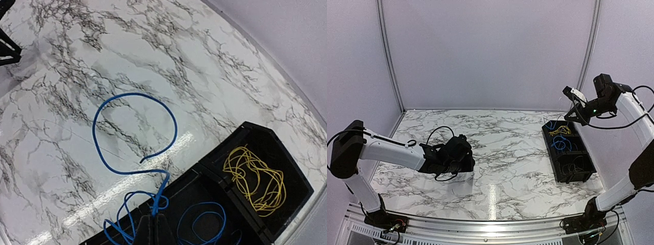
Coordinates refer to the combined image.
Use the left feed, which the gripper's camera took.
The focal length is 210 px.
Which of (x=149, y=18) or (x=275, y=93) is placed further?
(x=149, y=18)

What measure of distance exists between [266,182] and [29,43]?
62.8 cm

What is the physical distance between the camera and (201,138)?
379 mm

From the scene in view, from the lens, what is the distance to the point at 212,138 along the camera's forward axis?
1.249ft

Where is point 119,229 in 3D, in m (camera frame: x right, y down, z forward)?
(-0.063, 0.160, 0.278)

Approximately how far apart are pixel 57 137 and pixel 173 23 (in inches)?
14.53

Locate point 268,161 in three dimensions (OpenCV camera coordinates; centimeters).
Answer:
(19.3, 7.1, 34.4)

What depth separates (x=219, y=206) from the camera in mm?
334

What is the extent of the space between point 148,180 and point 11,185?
0.900 feet

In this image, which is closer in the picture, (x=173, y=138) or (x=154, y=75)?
(x=173, y=138)

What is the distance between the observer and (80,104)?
38.2 centimetres

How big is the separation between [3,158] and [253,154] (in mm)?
496

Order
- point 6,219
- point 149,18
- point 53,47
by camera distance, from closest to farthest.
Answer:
point 6,219, point 53,47, point 149,18

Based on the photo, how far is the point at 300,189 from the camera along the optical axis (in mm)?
293

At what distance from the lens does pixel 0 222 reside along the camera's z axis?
11.35 inches

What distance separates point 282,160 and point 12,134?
516 mm

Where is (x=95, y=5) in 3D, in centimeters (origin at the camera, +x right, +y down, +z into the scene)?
(-17.9, -31.5, 47.7)

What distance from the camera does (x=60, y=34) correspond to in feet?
1.436

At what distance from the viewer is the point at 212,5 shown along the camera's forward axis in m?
0.506

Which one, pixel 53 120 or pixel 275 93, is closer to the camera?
pixel 53 120

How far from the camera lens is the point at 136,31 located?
0.451 metres

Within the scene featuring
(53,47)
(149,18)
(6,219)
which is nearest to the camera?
(6,219)

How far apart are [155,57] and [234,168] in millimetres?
276
